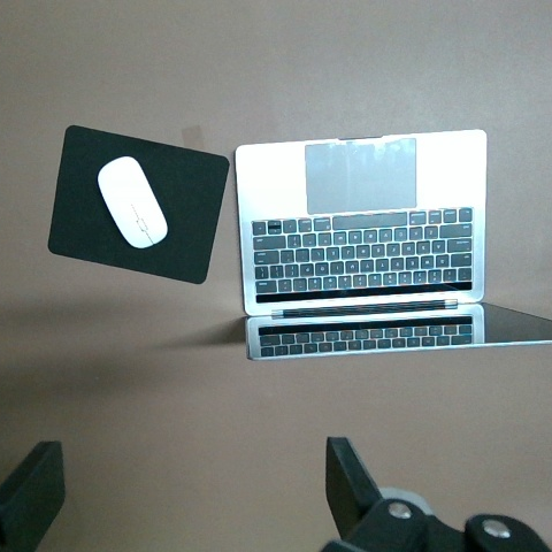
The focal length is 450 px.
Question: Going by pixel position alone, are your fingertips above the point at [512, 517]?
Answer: Yes.

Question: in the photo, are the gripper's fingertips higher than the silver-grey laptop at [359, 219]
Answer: No.

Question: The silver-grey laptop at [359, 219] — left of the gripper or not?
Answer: no

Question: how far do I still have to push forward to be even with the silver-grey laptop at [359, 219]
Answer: Around 39.5 cm to go.

